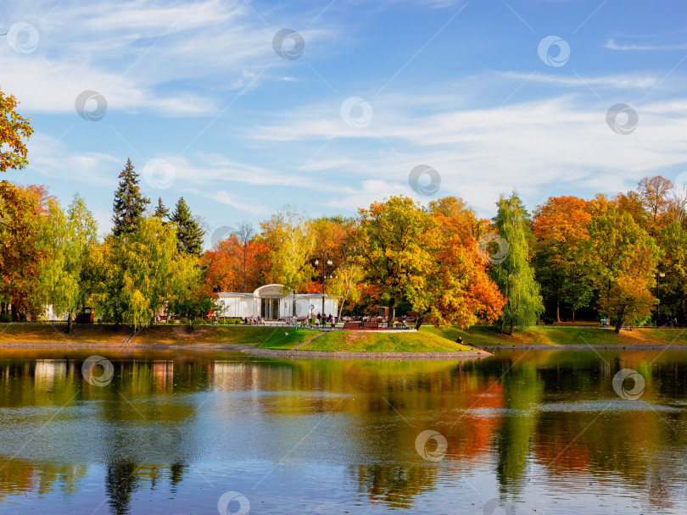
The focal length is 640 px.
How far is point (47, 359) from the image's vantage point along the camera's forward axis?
4606 cm

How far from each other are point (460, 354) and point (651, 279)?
36.9 m

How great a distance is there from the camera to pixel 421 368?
143ft

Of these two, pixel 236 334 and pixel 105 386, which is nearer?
pixel 105 386

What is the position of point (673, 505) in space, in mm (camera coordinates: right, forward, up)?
(6831, 13227, -5130)

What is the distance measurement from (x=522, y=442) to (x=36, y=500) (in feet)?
43.5

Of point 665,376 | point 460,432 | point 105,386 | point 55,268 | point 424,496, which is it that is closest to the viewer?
point 424,496

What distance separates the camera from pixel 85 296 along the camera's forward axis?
214 feet

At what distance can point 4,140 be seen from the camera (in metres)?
18.1

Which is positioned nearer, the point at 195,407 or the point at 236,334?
the point at 195,407

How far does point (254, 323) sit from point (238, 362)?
26.0 metres

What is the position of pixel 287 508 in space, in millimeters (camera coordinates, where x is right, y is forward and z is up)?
(-1113, 12820, -5040)

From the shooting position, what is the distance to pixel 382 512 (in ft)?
41.9

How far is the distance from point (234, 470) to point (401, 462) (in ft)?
14.4

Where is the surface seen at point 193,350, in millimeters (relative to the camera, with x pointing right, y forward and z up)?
(-13954, 59625, -8657)

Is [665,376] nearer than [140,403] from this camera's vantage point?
No

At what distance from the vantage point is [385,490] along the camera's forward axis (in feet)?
46.7

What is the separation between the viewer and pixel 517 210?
76062mm

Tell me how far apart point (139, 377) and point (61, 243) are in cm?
3516

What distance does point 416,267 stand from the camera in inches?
2309

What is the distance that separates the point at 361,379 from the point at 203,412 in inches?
545

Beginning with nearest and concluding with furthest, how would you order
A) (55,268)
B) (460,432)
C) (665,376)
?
(460,432) → (665,376) → (55,268)

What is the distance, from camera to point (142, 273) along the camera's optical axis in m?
66.1
